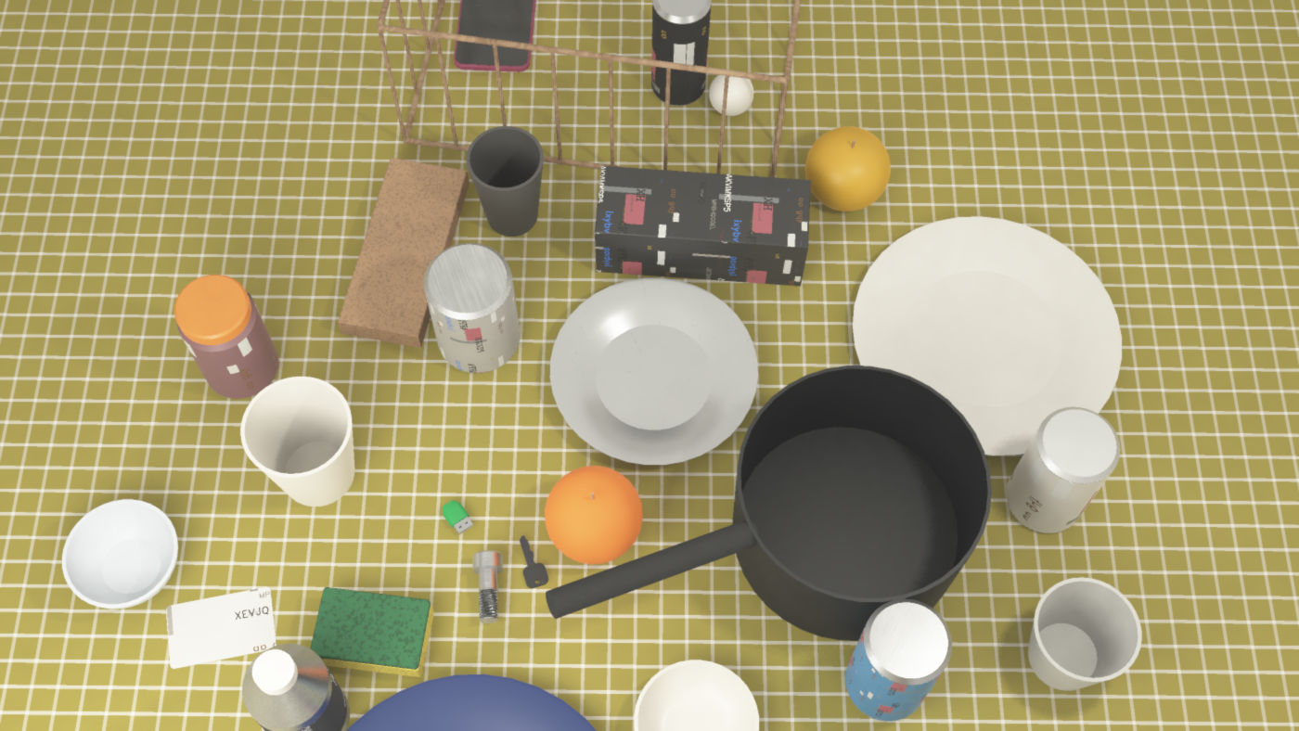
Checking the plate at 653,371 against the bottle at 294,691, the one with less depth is the bottle.
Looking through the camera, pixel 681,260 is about 1.41 metres away.
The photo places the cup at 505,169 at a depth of 1.45 metres.
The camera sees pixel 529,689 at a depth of 1.26 metres.
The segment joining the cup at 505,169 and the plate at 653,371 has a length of 0.24 metres.
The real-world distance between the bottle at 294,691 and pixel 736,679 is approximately 0.35 metres.
